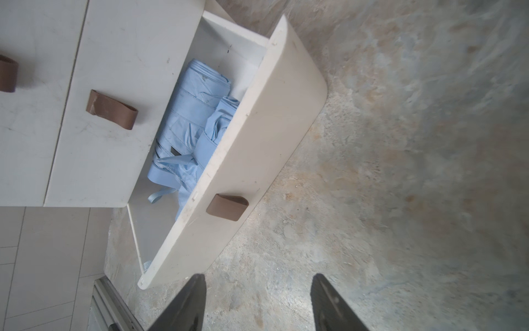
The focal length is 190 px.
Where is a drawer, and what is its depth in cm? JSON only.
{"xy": [278, 82], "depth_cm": 12.7}
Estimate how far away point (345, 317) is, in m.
0.064
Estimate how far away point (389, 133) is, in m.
0.138
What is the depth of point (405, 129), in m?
0.133
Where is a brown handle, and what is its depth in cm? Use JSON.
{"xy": [103, 107], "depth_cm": 17.5}
